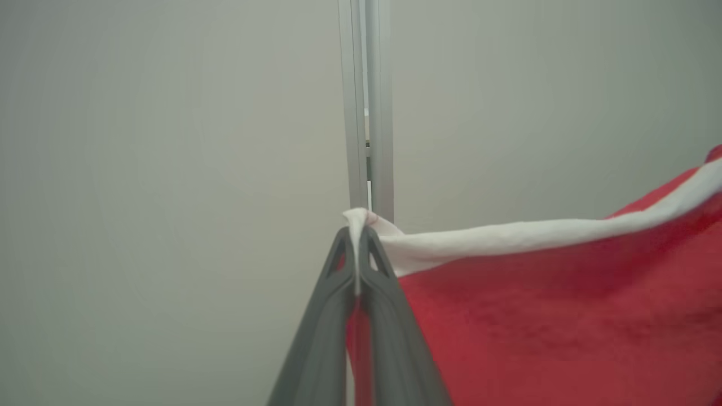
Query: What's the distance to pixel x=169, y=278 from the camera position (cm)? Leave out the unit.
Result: 39.1
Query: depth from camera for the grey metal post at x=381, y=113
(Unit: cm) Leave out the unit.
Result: 44.7
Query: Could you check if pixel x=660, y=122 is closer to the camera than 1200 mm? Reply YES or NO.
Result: YES
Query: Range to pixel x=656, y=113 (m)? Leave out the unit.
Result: 0.574
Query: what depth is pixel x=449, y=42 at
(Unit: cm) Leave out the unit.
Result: 44.6
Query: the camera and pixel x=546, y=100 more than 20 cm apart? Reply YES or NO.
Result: YES
